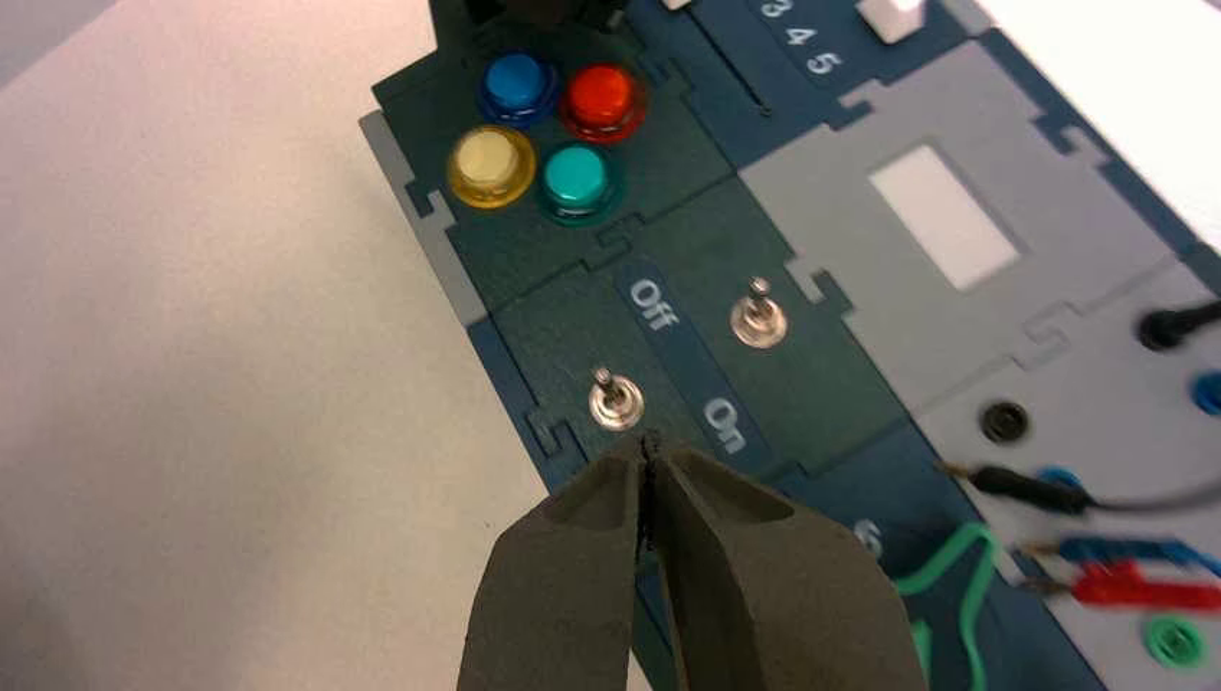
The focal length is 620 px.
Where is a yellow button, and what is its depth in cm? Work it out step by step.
Pixel: (494, 164)
Opposite edges: (449, 159), (532, 175)
Span in the image = sqrt((532 - 449)^2 + (175 - 159)^2) = 85 px
Physical span: about 3.0 cm
Distance = focal length * physical span / span in the image = 620 * 3.0 / 85 = 21.9 cm
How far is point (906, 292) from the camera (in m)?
0.20
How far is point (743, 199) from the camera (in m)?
0.21
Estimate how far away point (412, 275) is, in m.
0.31
